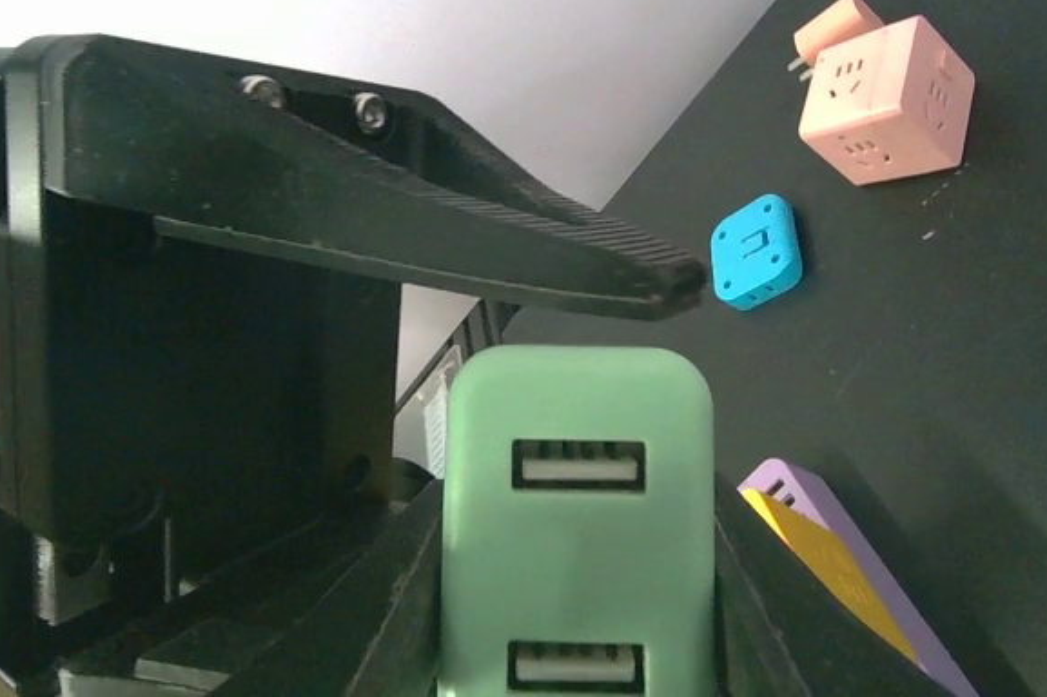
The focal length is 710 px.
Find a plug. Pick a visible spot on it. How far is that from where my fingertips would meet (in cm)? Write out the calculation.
Where the fingertips would meet: at (575, 511), depth ≈ 9.6 cm
Plug: at (891, 89), depth ≈ 34.1 cm
Forward = object depth − fingertip depth = 34.1 − 9.6 = 24.5 cm
Right of the fingertips ≈ 16.0 cm
Down from the fingertips ≈ -11.7 cm
Straight-line distance = √(forward² + right² + down²) = √(24.5² + 16.0² + (-11.7)²) = 31.5 cm
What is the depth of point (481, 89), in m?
0.62
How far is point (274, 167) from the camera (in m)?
0.09
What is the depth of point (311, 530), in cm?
13.3
